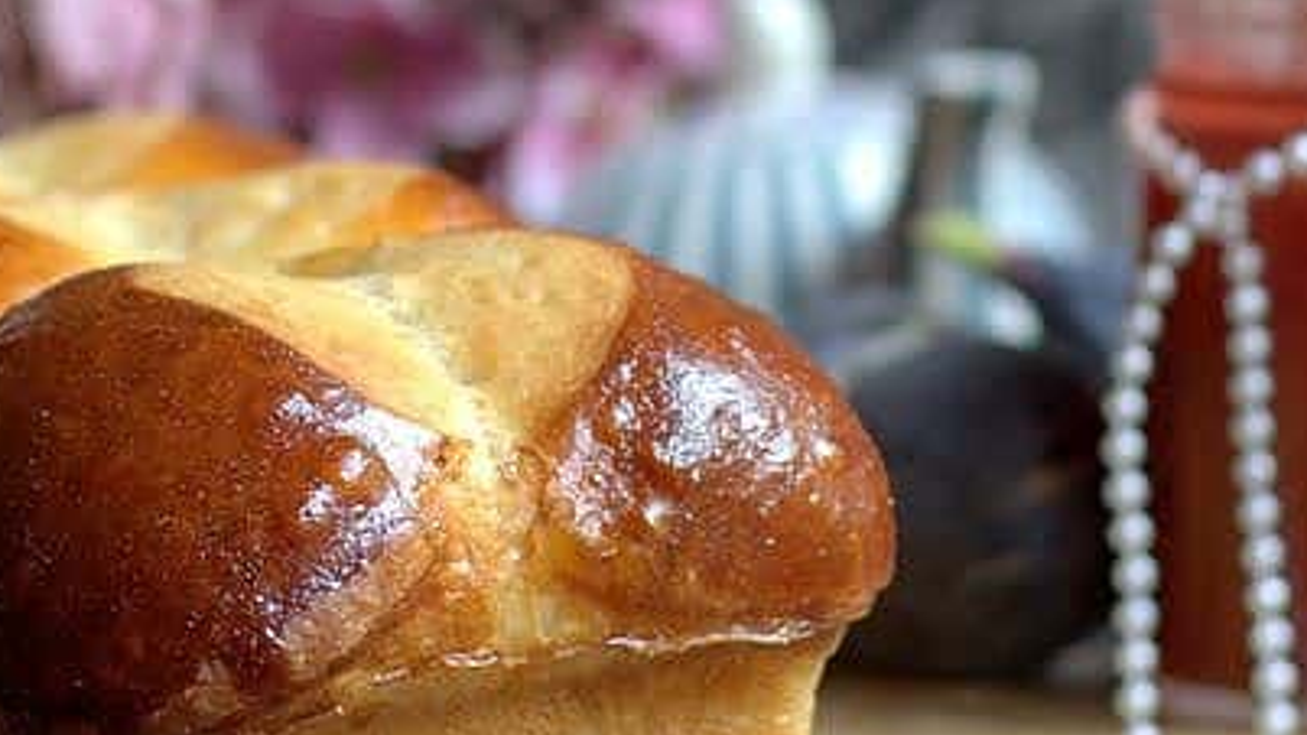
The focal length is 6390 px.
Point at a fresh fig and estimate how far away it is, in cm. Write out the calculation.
Pixel: (980, 502)
Edge pixels: (957, 333), (1003, 674)
Size in the image = sqrt((1003 - 957)^2 + (674 - 333)^2) = 344 px
Physical size ≈ 5.0 cm
Distance = focal length * physical size / size in the image = 6390 * 5.0 / 344 = 92.9 cm
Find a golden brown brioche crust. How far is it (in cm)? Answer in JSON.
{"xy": [349, 495], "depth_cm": 76.9}
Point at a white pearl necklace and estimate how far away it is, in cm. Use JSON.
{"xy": [1250, 489], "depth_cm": 91.7}
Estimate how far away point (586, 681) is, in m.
0.794
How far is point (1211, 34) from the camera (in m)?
0.934
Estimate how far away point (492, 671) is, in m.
0.782
